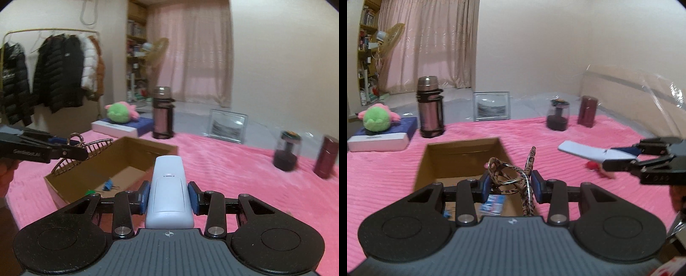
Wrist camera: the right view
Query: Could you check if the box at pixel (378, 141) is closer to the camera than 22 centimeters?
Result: No
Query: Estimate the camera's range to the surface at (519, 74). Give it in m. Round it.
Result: 1.46 meters
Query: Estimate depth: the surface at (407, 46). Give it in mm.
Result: 1528 millimeters
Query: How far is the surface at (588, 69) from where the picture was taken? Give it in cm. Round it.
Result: 162 centimeters
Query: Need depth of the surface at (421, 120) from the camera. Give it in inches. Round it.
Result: 26 inches
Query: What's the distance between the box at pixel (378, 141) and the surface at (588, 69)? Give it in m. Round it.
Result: 2.02 meters
